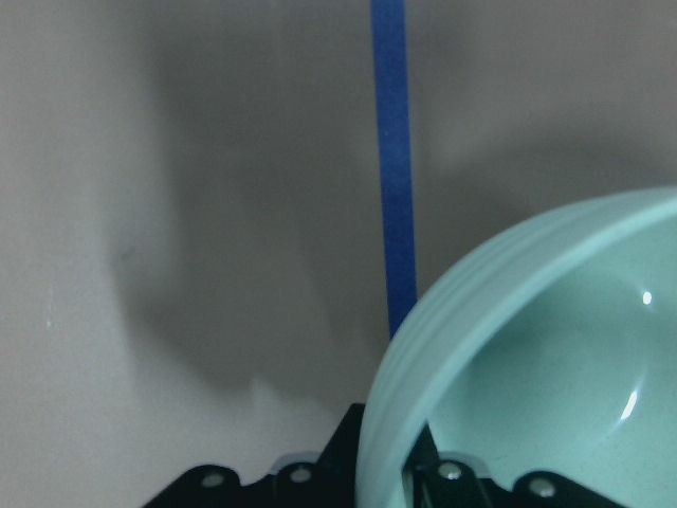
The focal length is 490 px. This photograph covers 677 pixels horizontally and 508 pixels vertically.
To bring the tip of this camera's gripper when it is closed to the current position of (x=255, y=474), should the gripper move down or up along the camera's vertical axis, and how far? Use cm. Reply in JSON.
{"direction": "down", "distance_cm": 2.0}

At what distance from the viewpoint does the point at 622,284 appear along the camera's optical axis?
159mm

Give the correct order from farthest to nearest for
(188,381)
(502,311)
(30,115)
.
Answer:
(188,381), (30,115), (502,311)

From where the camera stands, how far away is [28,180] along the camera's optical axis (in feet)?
0.473

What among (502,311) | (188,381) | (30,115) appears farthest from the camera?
(188,381)

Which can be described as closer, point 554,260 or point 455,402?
point 554,260

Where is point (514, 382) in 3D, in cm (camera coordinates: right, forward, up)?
(5.9, 16.7, -4.3)

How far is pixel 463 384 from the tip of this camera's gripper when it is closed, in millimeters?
33

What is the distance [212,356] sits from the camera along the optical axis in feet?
0.533

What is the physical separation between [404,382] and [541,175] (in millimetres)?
85

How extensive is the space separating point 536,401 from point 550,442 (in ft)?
0.053

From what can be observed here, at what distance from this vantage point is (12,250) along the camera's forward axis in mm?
148

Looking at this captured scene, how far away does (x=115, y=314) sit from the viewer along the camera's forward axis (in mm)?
157

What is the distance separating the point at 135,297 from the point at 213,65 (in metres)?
0.076

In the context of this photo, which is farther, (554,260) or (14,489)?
(14,489)

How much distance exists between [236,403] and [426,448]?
0.229 ft

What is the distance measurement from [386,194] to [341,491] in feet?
0.288

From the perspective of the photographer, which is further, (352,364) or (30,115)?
(352,364)

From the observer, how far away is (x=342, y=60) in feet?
0.476

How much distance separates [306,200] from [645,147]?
0.114m

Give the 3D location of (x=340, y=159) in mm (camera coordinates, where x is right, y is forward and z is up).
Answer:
(0, 151, 30)

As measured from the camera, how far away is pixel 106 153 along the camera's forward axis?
0.145 meters

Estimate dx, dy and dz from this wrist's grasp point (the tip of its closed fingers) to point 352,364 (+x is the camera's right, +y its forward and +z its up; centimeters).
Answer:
(-0.9, 0.8, 2.0)

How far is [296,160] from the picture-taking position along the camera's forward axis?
0.150 meters

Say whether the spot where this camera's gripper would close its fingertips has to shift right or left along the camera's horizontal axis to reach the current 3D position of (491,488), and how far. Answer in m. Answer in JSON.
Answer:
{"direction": "right", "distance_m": 0.022}

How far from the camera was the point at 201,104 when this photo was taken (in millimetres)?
143

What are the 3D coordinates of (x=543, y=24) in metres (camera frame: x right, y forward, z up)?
(0.062, 0.149, 0.071)
